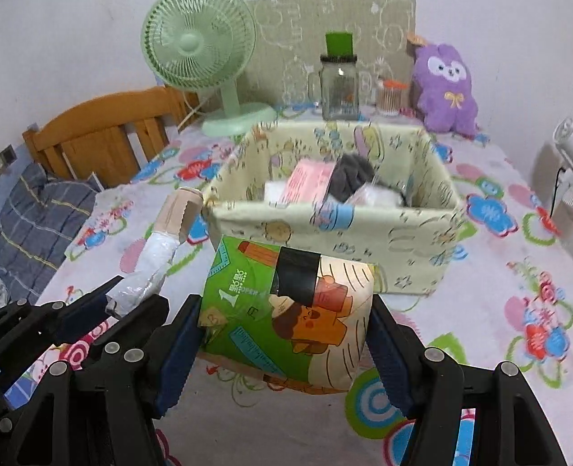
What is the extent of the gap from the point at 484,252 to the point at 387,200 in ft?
0.526

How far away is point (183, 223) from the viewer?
154 mm

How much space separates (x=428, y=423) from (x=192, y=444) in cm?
19.0

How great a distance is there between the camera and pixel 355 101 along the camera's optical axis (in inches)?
19.43

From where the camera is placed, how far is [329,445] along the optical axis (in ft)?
0.500

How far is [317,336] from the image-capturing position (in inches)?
3.81

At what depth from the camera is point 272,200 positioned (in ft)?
0.873

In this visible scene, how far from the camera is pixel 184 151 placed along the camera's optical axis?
0.521 meters

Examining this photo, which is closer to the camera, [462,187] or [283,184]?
[283,184]

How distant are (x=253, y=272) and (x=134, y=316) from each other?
0.206 feet

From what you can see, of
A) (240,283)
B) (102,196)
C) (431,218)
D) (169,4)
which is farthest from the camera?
(102,196)

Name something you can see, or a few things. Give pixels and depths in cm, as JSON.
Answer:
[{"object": "pink pack", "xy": [309, 181], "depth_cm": 26.9}, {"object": "green pack", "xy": [286, 303], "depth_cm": 10.5}, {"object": "flowered tabletop", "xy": [511, 280], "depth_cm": 22.1}, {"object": "bin", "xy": [421, 235], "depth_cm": 18.0}]

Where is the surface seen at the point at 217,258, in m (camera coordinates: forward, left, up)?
(0.120, 0.030, -0.011)

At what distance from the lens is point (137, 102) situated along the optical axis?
666mm

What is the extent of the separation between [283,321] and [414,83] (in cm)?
60.9

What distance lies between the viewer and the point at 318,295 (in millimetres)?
106

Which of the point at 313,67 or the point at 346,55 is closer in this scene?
the point at 346,55

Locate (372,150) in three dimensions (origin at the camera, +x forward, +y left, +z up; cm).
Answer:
(29.4, -9.7, 9.3)
